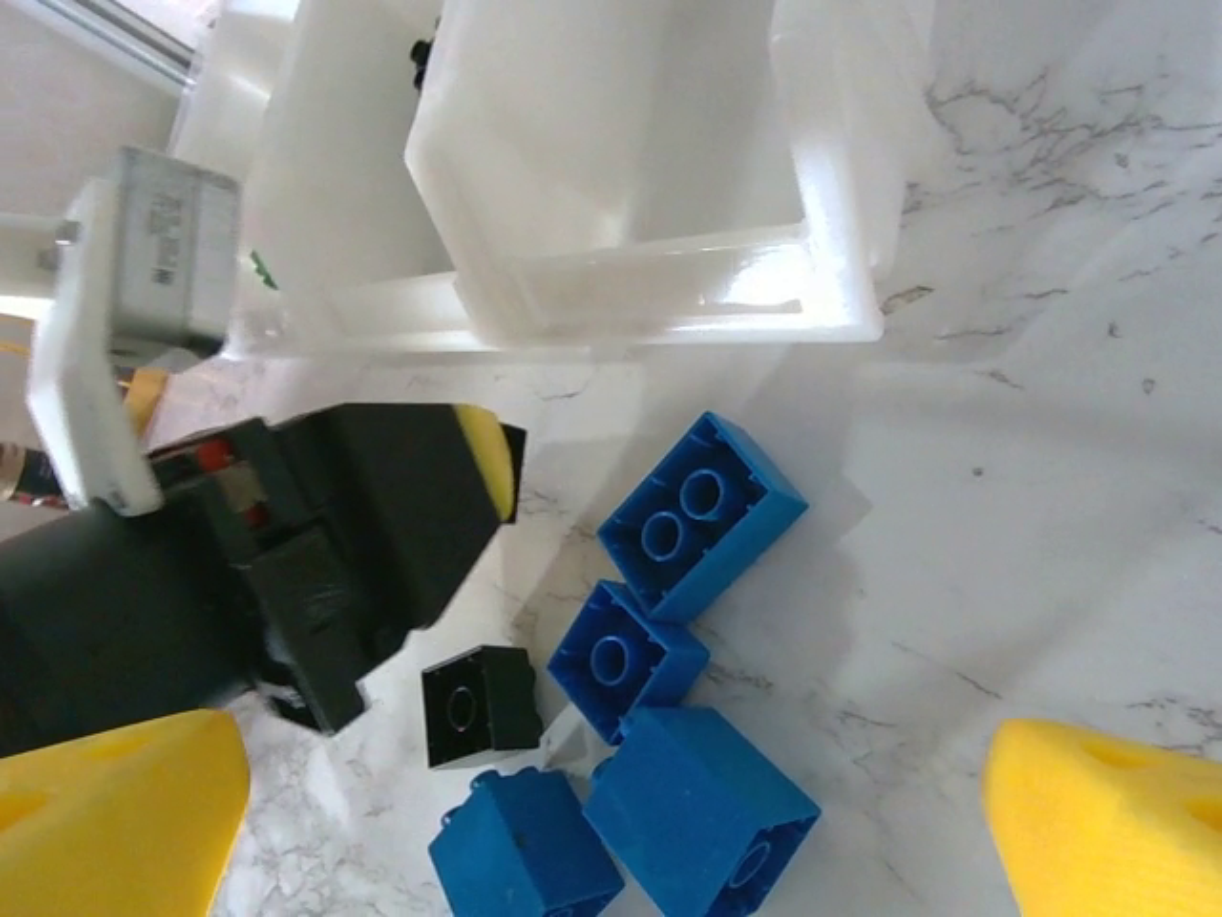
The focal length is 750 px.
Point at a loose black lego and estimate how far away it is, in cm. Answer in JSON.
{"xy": [480, 705], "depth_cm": 22.8}
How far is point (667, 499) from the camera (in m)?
0.210
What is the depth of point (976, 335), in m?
0.181
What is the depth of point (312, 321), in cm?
31.7
